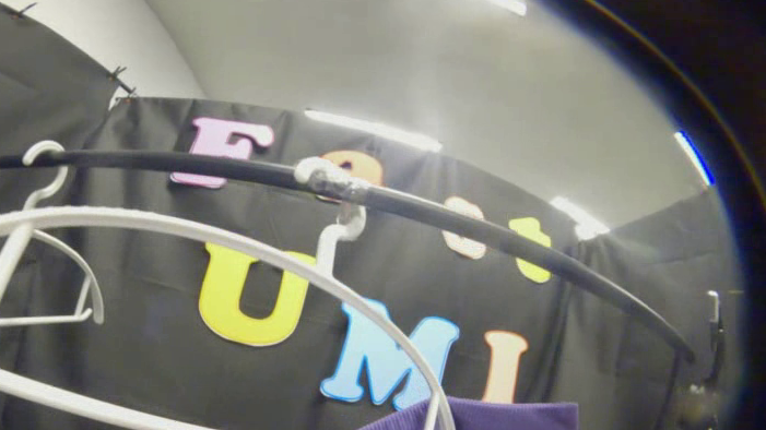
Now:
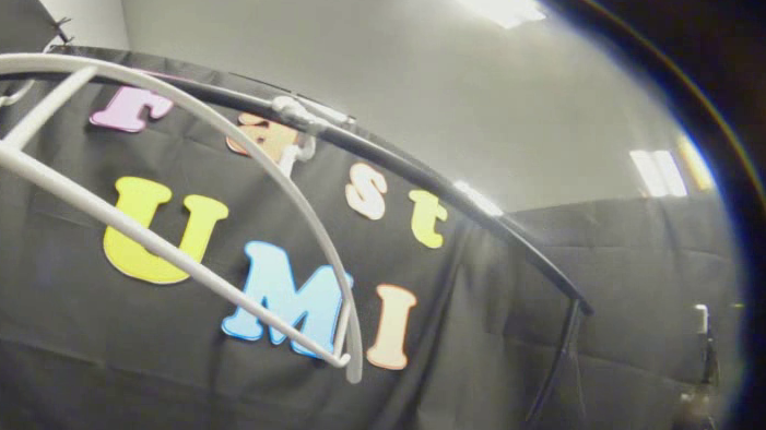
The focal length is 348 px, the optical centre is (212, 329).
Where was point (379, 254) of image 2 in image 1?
[485, 297]
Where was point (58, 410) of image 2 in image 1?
out of view
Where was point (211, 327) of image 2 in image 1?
[310, 389]
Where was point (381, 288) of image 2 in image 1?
[490, 335]
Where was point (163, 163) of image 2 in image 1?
[250, 219]
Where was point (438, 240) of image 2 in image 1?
[545, 274]
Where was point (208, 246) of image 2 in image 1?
[304, 304]
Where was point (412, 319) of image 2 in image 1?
[523, 366]
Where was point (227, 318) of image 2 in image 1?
[326, 379]
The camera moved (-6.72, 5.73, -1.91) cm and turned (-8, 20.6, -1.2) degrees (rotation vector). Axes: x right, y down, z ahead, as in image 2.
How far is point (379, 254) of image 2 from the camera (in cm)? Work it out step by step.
Same point in image 1: (485, 297)
Lens distortion: too large to triangulate
Depth by eye ≈ 106.5 cm
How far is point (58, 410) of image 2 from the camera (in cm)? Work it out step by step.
Same point in image 1: out of view, so can't triangulate
Depth by eye ≈ 84.0 cm
